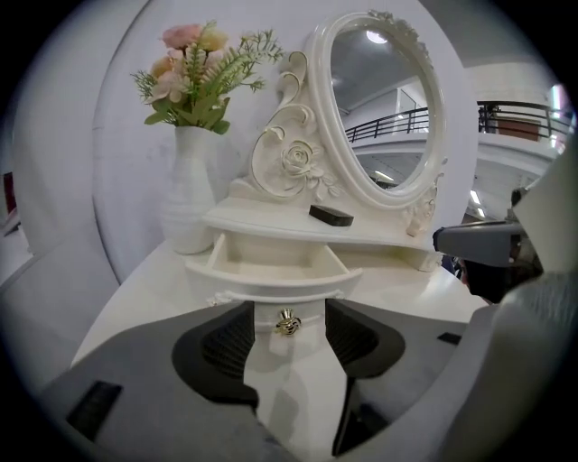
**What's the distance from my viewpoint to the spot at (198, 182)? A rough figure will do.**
18 cm.

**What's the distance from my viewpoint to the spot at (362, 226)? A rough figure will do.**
27 cm.

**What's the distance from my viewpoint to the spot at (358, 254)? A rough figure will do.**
35 cm.

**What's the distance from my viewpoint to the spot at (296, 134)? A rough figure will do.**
23 cm.

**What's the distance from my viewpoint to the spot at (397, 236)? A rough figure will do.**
28 cm.

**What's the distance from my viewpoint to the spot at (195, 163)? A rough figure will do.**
17 cm.

